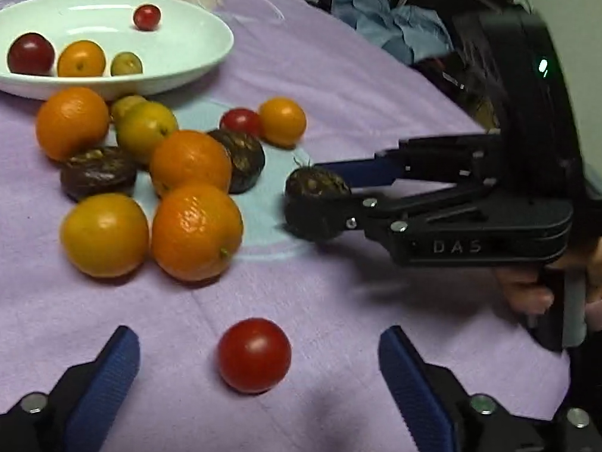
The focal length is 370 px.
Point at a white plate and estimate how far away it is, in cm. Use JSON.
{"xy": [190, 42], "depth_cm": 33.8}
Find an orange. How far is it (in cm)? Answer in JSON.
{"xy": [196, 225], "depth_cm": 14.6}
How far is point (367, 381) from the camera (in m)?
0.155
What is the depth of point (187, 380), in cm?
13.6
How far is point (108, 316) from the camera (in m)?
0.144
